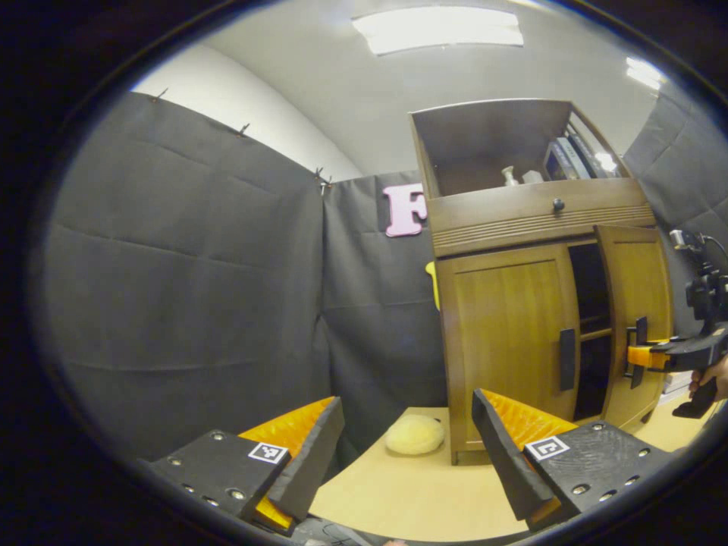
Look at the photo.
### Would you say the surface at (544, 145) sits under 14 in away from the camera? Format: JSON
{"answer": false}

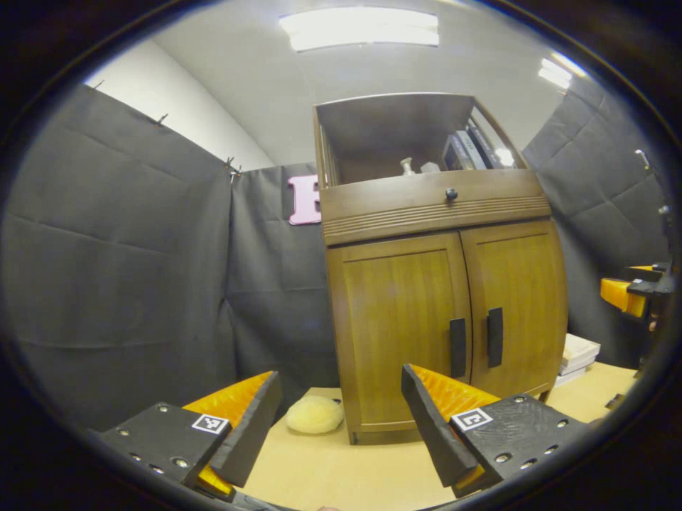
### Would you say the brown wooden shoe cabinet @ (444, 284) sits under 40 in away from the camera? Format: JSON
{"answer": true}

